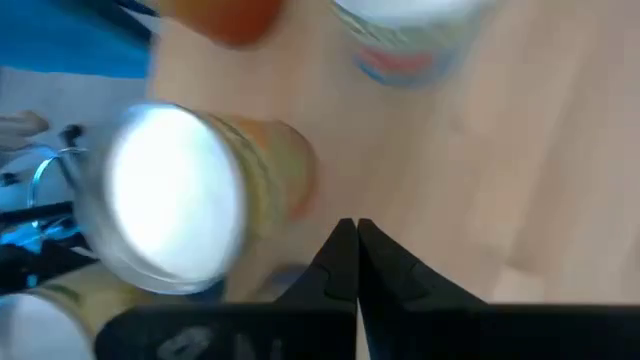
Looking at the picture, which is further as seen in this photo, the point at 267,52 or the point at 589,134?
the point at 267,52

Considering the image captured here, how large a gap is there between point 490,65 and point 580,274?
8.34 inches

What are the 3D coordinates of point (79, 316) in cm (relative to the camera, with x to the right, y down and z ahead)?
(-9.8, 5.6, 13.3)

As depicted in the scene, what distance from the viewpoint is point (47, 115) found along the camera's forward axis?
59.93 inches

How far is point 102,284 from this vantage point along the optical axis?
15.4cm

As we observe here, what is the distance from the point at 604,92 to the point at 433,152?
15.2 cm

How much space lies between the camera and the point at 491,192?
315 mm

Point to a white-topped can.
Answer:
[179, 198]

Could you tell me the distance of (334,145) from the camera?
0.351m

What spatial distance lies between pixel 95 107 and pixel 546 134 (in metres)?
1.693

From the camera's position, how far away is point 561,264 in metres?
0.305

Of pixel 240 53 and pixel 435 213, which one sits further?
pixel 240 53

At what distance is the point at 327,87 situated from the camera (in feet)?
1.140

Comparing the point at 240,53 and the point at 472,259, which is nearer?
the point at 472,259

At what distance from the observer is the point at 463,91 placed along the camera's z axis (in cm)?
31.4

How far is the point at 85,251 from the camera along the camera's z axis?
47.5 cm

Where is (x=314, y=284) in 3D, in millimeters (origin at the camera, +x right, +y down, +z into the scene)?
(-1, 21, 64)

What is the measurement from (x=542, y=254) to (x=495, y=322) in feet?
1.112
